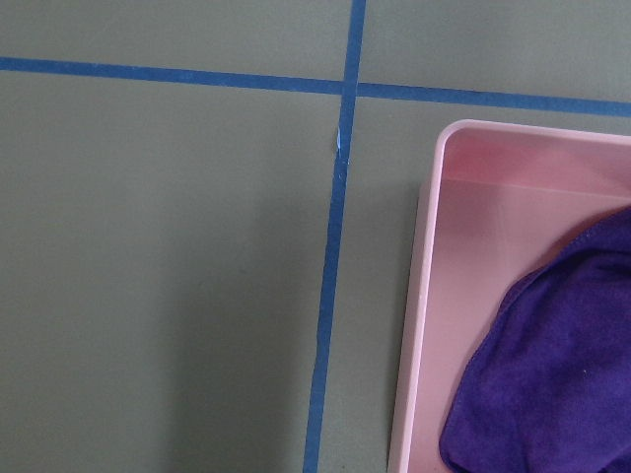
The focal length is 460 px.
estimated depth of point (324, 414) ... 32.5 cm
measured depth of point (480, 94) ... 32.3 cm
pink bin visible ... Yes
d(point (536, 132), the purple cloth located at (552, 384)) ... 16.4 cm
